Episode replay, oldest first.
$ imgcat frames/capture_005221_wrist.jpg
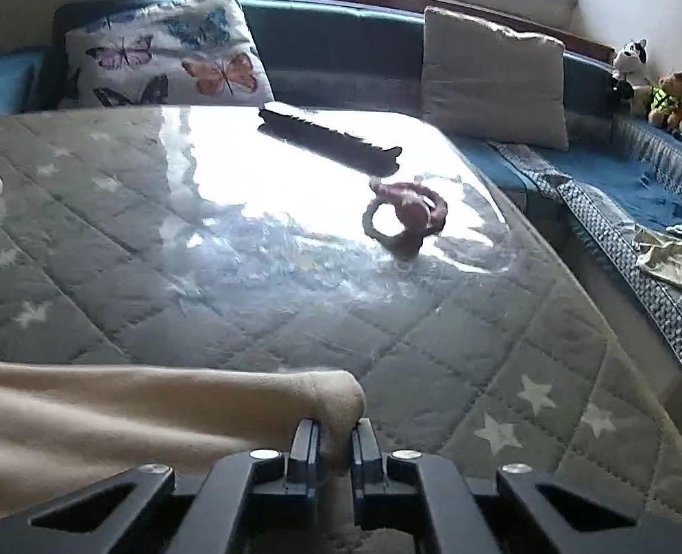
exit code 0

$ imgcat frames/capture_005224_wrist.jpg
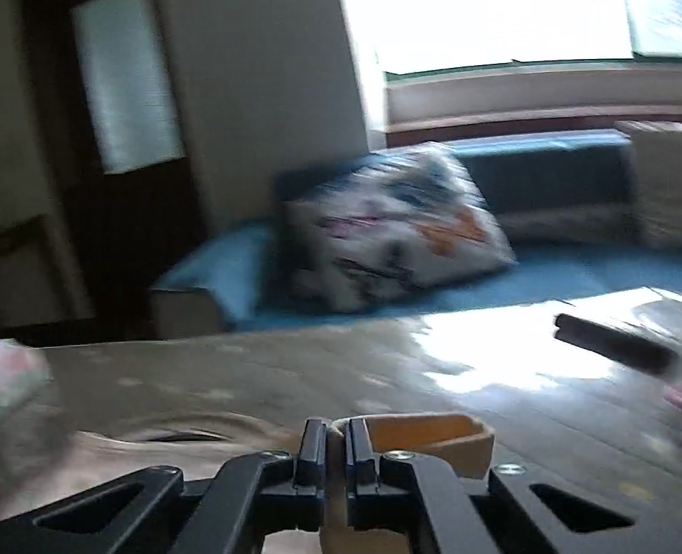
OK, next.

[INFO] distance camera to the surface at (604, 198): 68 in.
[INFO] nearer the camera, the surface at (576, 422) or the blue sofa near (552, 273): The surface at (576, 422).
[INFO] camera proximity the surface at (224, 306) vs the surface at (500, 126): The surface at (224, 306).
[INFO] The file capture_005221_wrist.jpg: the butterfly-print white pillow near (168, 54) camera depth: 55 in.
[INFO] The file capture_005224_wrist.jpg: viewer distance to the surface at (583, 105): 90 in.
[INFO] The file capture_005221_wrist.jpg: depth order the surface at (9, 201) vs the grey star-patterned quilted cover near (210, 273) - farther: The surface at (9, 201).
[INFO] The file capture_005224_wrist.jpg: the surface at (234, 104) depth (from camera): 80 in.
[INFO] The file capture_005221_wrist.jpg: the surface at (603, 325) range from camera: 12 in.
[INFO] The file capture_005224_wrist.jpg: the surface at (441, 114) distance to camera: 96 in.
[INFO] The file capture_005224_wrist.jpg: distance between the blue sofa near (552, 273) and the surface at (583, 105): 51 in.
